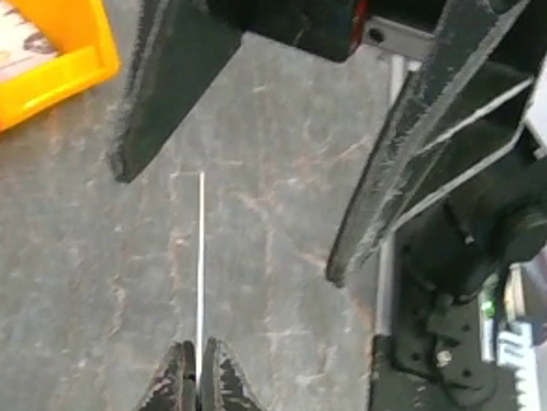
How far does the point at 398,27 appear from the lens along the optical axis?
24.1 centimetres

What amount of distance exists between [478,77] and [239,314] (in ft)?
1.054

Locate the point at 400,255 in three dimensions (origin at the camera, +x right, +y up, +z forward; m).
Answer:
(0.097, -0.039, 0.577)

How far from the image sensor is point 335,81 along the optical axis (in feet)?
2.337

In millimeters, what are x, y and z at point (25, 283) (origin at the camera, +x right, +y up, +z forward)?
(-160, -50, 459)

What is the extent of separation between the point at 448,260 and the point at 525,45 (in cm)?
34.2

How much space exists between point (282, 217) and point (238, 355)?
13.4 centimetres

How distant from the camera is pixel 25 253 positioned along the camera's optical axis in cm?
47.3

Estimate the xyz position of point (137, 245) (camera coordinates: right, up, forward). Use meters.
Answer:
(-0.096, -0.028, 0.509)

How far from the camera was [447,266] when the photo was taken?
1.764 feet

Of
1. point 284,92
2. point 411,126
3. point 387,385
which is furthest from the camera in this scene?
point 284,92

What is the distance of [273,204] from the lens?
1.904 ft

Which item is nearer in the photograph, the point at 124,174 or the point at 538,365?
the point at 124,174

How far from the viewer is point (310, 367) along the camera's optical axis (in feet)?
1.619

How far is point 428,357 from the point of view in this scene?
0.525 metres

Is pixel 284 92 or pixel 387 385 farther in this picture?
pixel 284 92

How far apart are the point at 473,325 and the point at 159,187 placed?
257mm

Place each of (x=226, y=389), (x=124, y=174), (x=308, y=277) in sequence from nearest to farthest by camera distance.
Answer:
(x=226, y=389), (x=124, y=174), (x=308, y=277)

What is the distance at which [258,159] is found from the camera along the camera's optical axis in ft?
1.995

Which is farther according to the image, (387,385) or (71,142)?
(71,142)

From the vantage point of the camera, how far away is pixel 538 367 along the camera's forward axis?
1.848 feet

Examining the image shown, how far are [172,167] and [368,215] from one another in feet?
1.296

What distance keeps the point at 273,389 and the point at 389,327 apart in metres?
0.111
